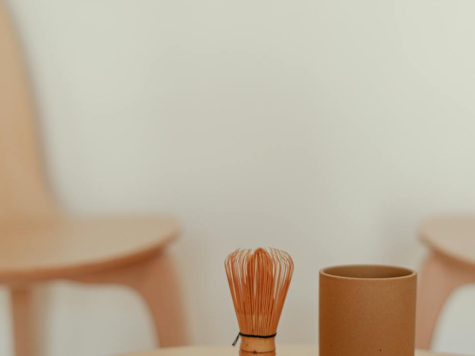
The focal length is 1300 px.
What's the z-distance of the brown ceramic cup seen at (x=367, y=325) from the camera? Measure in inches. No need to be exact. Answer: 40 in
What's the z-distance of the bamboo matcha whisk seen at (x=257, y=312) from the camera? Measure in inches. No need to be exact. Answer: 40 in
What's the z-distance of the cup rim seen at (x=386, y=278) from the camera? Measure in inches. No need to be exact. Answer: 41 in
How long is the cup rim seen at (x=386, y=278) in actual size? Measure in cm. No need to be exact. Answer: 8 cm
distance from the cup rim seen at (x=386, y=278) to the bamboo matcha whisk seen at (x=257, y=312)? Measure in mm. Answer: 112 mm
